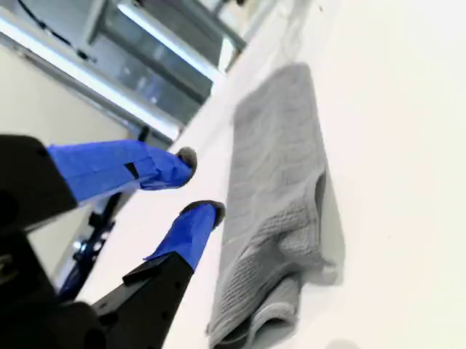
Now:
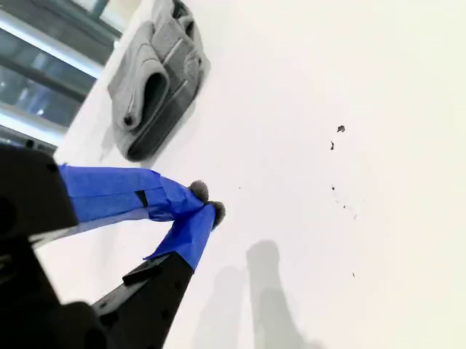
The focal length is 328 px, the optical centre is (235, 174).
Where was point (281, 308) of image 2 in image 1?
out of view
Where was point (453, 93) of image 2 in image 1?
out of view
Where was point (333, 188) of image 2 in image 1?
out of view
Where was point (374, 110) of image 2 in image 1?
out of view
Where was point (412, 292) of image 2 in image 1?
out of view
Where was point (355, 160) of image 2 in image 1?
out of view
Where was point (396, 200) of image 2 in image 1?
out of view
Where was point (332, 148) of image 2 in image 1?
out of view
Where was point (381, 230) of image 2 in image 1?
out of view
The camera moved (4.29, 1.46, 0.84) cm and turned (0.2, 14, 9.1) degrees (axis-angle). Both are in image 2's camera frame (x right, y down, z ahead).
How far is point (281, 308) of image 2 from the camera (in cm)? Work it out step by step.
Same point in image 1: out of view, so can't triangulate
Depth: about 13.1 cm
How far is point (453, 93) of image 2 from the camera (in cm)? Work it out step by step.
Same point in image 1: out of view, so can't triangulate
Depth: about 11.2 cm
